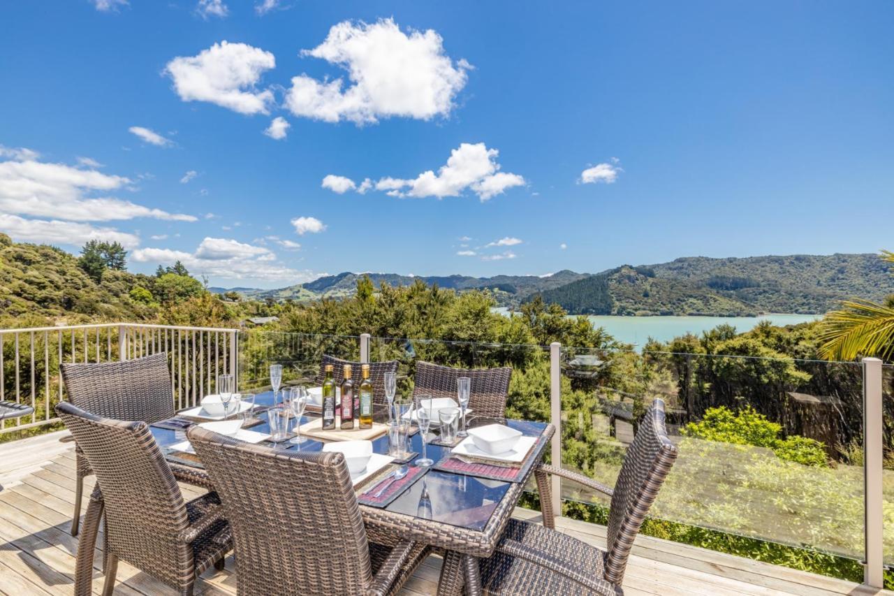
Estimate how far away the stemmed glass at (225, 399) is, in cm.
220.3
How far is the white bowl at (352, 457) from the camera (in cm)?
164.7
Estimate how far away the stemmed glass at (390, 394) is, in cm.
212.1
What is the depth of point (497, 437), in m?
1.89
